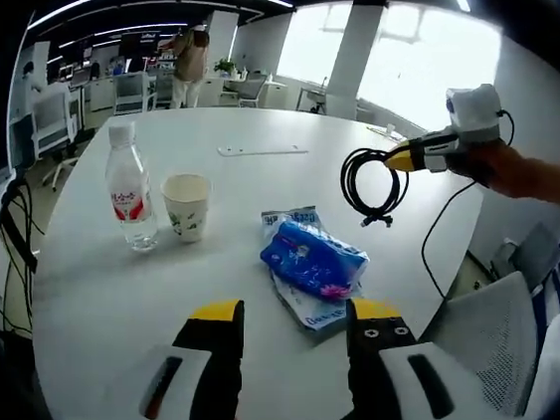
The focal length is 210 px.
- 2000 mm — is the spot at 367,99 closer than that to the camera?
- Nope.
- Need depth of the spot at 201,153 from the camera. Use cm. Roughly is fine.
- The camera is 52 cm from the spot at 201,153.
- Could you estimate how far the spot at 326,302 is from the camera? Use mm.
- Approximately 246 mm.
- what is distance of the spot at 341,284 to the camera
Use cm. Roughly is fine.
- It's roughly 25 cm from the lens.
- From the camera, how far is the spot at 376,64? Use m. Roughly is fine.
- Maybe 2.26 m.
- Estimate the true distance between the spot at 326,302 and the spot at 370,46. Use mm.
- It comes to 3343 mm.
